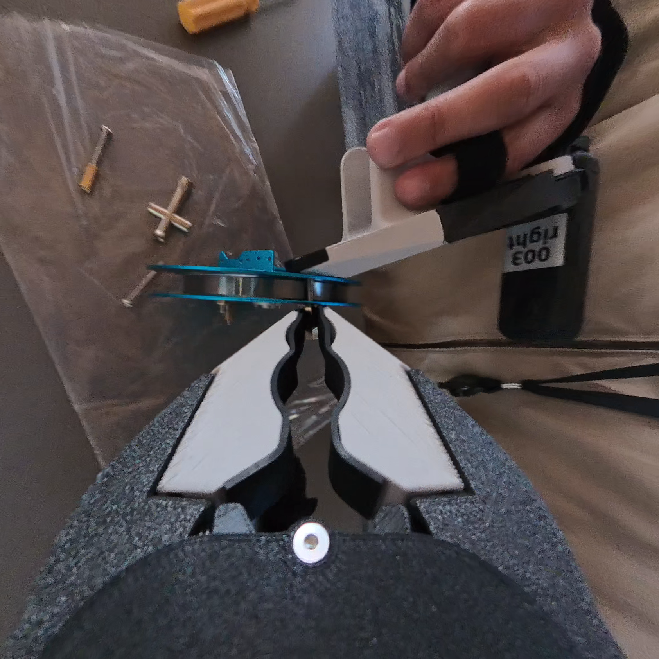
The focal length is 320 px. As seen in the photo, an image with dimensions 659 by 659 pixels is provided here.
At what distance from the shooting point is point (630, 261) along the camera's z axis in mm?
243

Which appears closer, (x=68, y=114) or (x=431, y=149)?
(x=431, y=149)

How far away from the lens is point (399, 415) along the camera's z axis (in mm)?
80

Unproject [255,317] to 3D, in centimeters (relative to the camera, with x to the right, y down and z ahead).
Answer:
(-5.9, -0.9, 24.5)

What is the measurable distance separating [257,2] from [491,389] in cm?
37.7

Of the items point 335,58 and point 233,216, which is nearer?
point 233,216

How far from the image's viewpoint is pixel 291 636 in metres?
0.040

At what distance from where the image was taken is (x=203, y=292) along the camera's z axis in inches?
5.72

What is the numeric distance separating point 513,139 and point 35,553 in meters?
0.312

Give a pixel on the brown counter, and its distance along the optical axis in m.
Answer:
(1,369), 0.159 m

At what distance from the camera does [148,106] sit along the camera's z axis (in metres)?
0.210

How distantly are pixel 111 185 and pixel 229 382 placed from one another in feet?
0.604

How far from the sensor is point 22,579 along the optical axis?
15.7 centimetres

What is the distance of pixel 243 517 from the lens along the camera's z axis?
0.056 m

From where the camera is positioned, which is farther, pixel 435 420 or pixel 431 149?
pixel 431 149

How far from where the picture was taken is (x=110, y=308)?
7.44 inches

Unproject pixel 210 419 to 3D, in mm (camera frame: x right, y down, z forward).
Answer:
(-30, 23, 77)

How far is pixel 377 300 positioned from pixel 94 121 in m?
0.292
